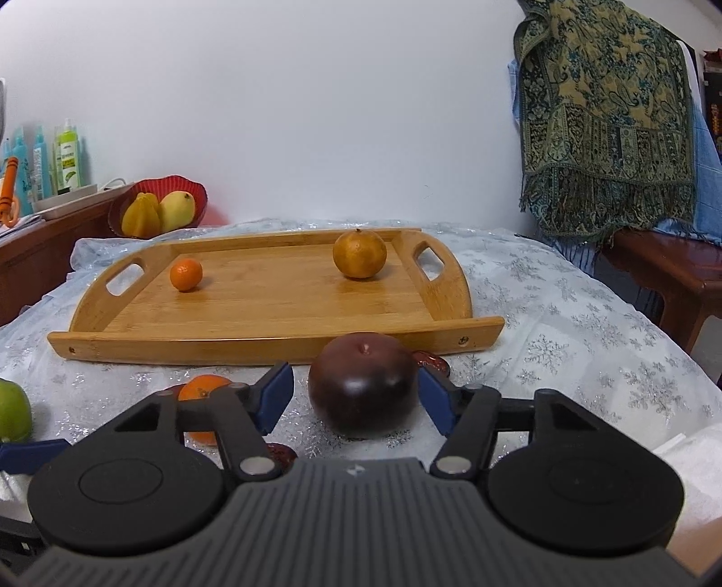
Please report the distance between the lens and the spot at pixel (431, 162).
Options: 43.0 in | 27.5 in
27.5 in
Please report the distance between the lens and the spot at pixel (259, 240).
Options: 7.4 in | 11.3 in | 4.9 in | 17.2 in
17.2 in
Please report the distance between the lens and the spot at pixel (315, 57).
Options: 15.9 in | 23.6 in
23.6 in
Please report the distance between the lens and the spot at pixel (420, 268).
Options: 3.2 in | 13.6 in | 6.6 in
13.6 in
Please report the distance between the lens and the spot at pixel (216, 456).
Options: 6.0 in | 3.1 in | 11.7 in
6.0 in
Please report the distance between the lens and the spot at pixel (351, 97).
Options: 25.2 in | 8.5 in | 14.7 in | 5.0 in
25.2 in
